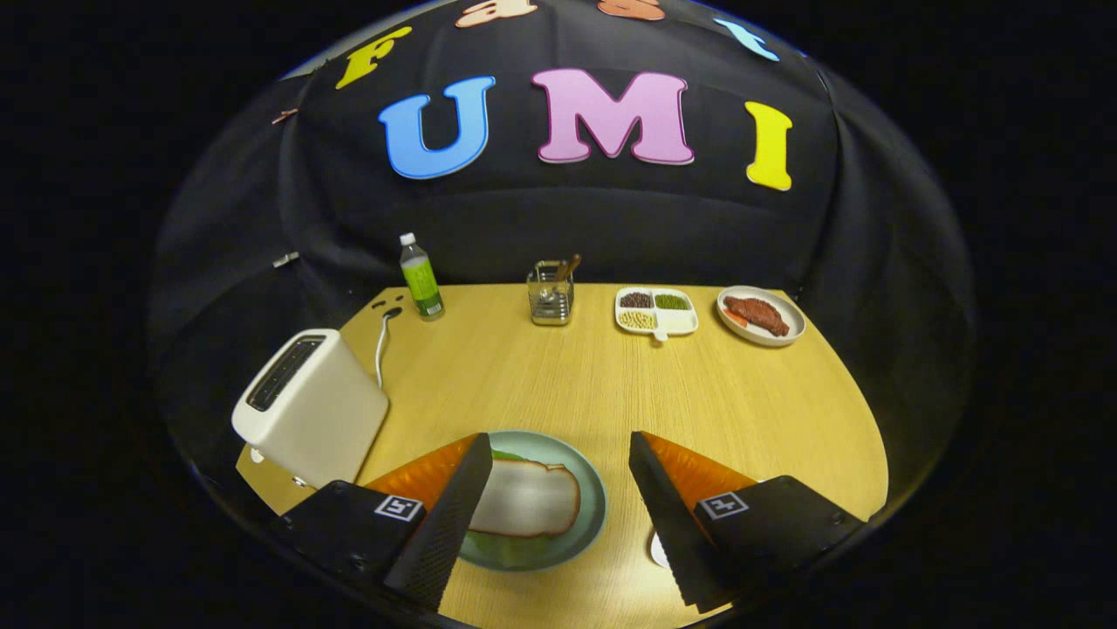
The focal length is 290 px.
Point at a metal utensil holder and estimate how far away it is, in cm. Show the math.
Position in the image: (550, 295)
Endpoints: (528, 293), (573, 293)
Size in the image = 573 - 528 = 45 px
Actual size: about 8.2 cm
Distance = focal length * actual size / size in the image = 290 * 8.2 / 45 = 52.8 cm
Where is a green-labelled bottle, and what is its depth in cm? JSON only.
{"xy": [421, 279], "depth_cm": 53.6}
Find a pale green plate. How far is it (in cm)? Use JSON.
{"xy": [596, 489], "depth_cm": 24.9}
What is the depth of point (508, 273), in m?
0.724
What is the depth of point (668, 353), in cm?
44.7
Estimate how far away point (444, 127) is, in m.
0.469
